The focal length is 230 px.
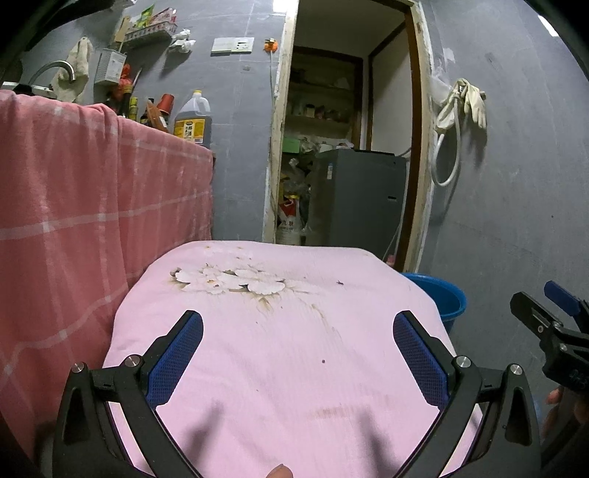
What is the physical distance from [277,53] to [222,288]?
0.932 metres

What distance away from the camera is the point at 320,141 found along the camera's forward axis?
2.019m

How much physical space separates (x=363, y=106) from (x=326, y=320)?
2236 millimetres

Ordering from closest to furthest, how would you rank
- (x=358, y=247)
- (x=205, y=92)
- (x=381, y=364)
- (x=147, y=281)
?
1. (x=381, y=364)
2. (x=147, y=281)
3. (x=205, y=92)
4. (x=358, y=247)

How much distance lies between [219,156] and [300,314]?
0.740 metres

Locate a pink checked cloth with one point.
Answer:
[74, 221]

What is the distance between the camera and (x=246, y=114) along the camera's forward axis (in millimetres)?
743

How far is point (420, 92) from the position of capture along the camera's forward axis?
2.691 ft

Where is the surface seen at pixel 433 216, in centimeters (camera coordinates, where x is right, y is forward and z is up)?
(67.3, 95.6, 15.2)

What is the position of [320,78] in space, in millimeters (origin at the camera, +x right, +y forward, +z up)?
(243, 1797, 1703)

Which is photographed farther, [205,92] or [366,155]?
[366,155]

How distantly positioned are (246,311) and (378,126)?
1.991 metres

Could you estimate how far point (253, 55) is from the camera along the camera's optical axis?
0.658 meters

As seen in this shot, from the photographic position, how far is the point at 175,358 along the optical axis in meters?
0.077

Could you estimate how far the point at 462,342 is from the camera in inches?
28.94

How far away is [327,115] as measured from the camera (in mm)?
1936

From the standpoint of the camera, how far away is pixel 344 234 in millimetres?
1328

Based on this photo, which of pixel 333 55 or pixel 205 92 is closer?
pixel 205 92

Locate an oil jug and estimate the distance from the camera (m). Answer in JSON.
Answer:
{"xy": [193, 118], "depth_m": 0.647}
